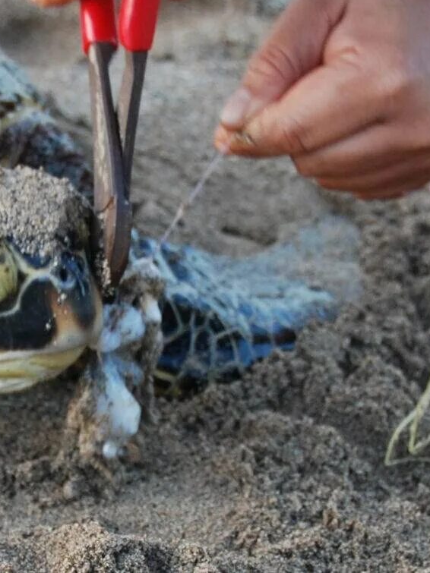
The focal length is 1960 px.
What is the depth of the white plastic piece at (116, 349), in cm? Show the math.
Edges: (155, 266), (87, 462)
Actual size ≈ 8.5 cm
Apparent size = √((155 - 87)² + (462 - 266)²) = 207 px
Depth = focal length × actual size / apparent size = 1960 × 8.5 / 207 = 80.5 cm
